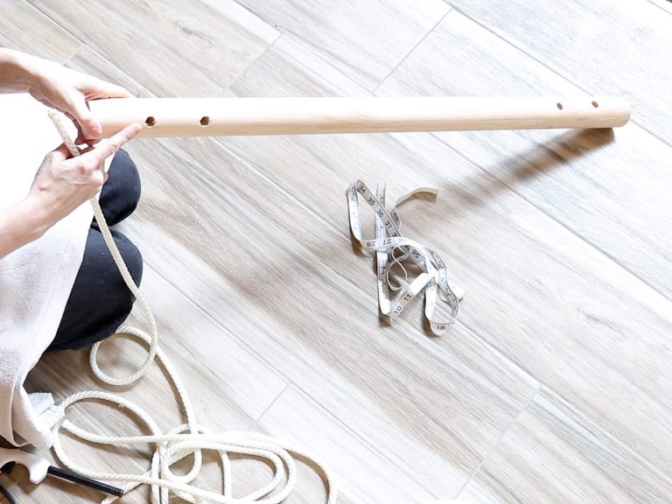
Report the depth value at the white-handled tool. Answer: 5.5 feet
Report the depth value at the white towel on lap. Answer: 5.1 feet
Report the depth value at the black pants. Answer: 5.3 feet
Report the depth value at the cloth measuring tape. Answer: 6.0 feet
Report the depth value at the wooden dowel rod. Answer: 5.4 feet
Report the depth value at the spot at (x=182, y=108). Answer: 5.1 feet
